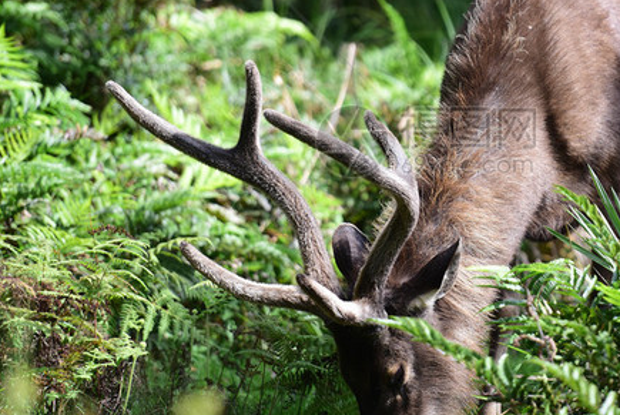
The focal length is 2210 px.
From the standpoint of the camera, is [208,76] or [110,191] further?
[208,76]

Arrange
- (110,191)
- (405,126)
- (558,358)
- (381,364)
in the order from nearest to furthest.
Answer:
(558,358), (381,364), (110,191), (405,126)

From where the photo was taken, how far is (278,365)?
9490 millimetres

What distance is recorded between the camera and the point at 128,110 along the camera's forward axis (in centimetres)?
855

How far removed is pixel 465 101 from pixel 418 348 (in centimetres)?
139

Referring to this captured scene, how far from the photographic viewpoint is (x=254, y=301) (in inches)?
333

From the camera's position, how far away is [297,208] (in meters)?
8.82

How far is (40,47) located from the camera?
12.5 meters

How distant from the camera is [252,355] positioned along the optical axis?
9.49m

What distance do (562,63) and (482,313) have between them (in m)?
1.43

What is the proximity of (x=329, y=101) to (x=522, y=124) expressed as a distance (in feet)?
14.8

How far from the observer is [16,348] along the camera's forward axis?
883 cm

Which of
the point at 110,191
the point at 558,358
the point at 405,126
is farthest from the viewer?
the point at 405,126

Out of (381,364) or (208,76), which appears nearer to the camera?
(381,364)

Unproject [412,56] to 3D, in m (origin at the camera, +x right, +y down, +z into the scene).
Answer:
(0.67, -0.99, 14.42)

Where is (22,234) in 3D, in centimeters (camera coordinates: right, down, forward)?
(-127, 12, 982)

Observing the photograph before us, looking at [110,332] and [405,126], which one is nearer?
[110,332]

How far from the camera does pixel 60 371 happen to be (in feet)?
28.2

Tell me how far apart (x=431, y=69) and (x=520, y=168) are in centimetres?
472

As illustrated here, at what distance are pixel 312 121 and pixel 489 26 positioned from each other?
3.57 metres

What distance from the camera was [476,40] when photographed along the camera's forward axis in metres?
10.3

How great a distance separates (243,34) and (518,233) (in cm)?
532

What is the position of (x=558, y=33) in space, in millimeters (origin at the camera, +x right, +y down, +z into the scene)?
(1158, -812, 10262)
